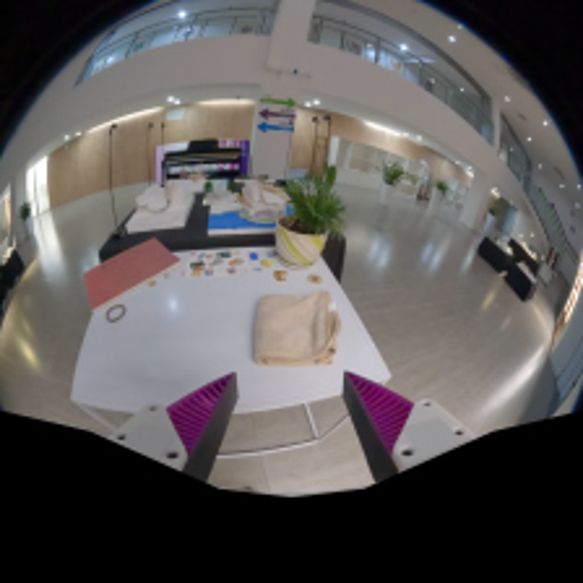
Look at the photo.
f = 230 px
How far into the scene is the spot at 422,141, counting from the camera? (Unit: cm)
443.8 centimeters.

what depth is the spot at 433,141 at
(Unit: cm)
383.9 centimeters.

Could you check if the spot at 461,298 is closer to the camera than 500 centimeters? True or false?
True.

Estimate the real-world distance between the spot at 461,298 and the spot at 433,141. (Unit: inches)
167.8 inches.

